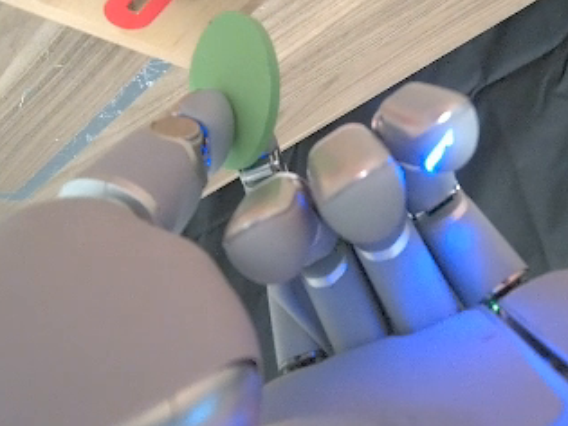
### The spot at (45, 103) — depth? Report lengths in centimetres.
38.6 cm.

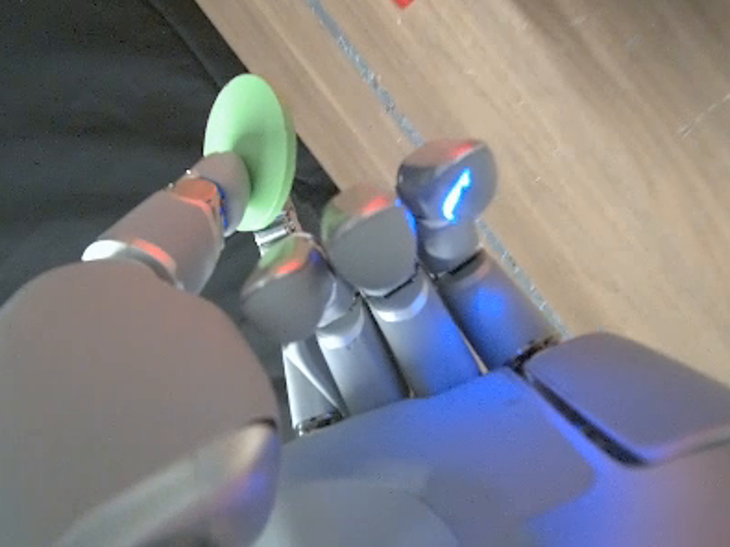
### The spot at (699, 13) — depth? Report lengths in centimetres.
17.6 cm.

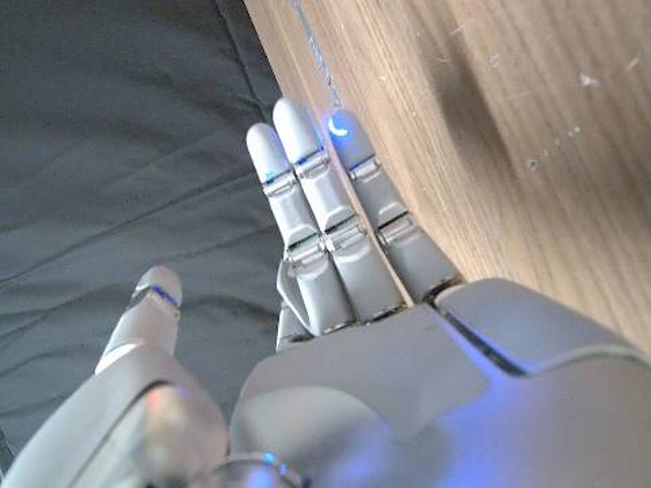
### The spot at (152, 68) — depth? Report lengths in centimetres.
60.0 cm.

